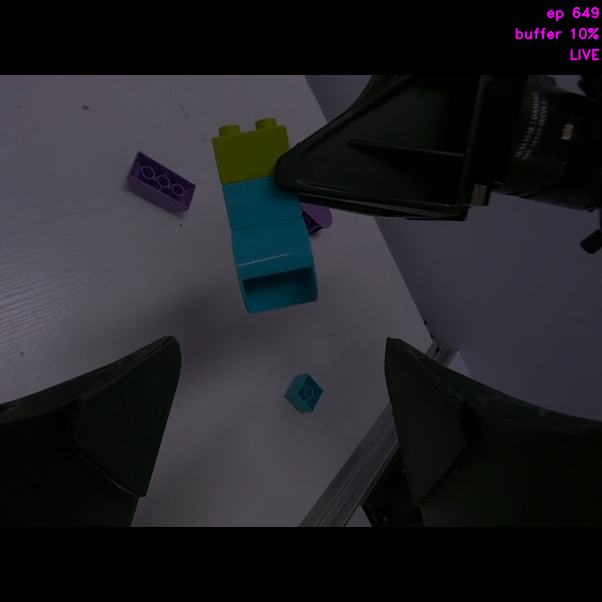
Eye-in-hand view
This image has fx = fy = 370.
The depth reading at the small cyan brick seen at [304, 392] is 0.425 meters.
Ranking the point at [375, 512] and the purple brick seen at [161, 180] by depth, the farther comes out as the point at [375, 512].
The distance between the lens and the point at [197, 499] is 0.336 meters.
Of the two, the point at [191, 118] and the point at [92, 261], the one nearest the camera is the point at [92, 261].
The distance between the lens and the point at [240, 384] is 0.394 meters.
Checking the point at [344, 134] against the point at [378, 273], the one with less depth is the point at [344, 134].
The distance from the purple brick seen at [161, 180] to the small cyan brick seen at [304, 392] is 0.274 meters.
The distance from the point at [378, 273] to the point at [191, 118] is 0.362 meters.
